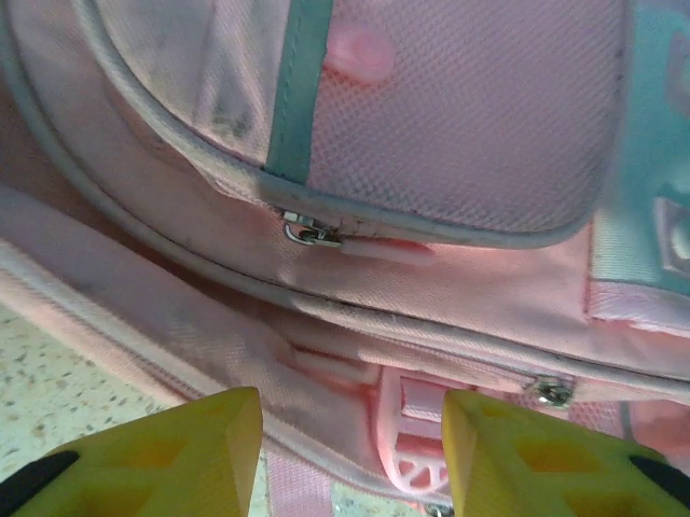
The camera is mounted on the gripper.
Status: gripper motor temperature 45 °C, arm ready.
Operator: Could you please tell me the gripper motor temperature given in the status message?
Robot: 45 °C
Operator: How far is the metal zipper slider at x=307, y=231 from me, looking through this camera, in m? Reply in plain English.
Robot: Maybe 0.110 metres.
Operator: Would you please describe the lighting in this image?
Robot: The lighting is uneven, with some brighter patches and softer shadows across the fabric.
Operator: Order point x=446, y=403 and point x=386, y=322 by distance to the camera: which is closest? Reply in plain English.
Robot: Point x=446, y=403.
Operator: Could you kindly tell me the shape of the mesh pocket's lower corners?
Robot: Rounded
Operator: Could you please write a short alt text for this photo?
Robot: A close-up of a worn bag with zippers and straps, seen between two gripper fingers above a speckled surface.
Operator: Point x=35, y=133 is how far from the camera, in m? Reply in plain English.
Robot: 0.103 metres or so.
Operator: Say which is more distant from the camera: point x=450, y=433 or point x=412, y=311. Reply in plain English.
Robot: I'd go with point x=412, y=311.
